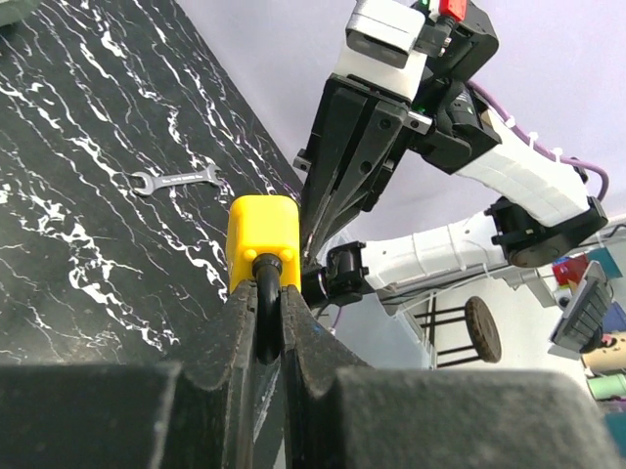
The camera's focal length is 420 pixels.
Prompt: Compute the depth of the point at [448, 160] in camera coordinates. [m]
Response: Estimated at 0.401 meters.

Prompt: Estimate the camera's range to the point at [453, 245]. [m]
Response: I'd say 0.611 meters.

Prompt: Which lies at the greater depth: the point at [320, 171] or the point at [26, 191]?
Response: The point at [26, 191] is further.

Prompt: Tell me how far into the scene the point at [597, 78] sits, measured from the camera. [m]
Response: Roughly 0.722 meters.

Prompt: If I'm looking through this camera, how far away is the point at [195, 303]? [m]
Response: The depth is 0.550 meters.

Prompt: Can you tell how far the point at [158, 70] is from the camera? [m]
Response: Estimated at 0.649 meters.

